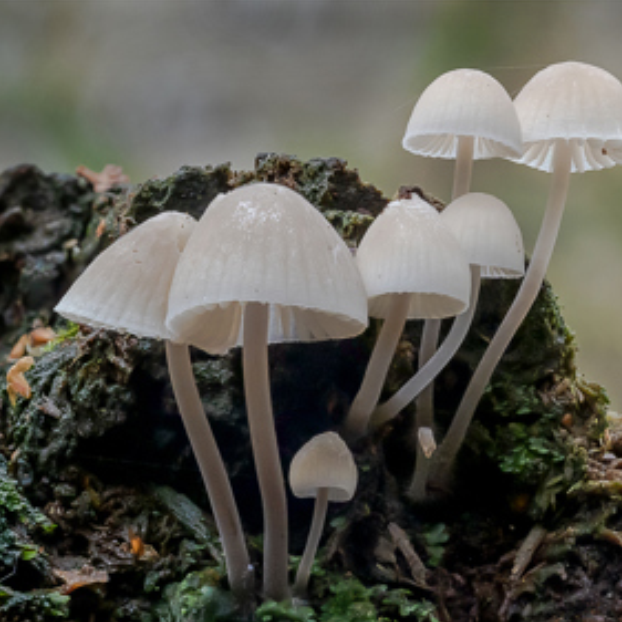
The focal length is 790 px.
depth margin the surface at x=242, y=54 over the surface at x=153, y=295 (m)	0.04
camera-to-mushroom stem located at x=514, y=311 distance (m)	0.13
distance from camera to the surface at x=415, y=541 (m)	0.12
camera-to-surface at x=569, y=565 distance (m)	0.12
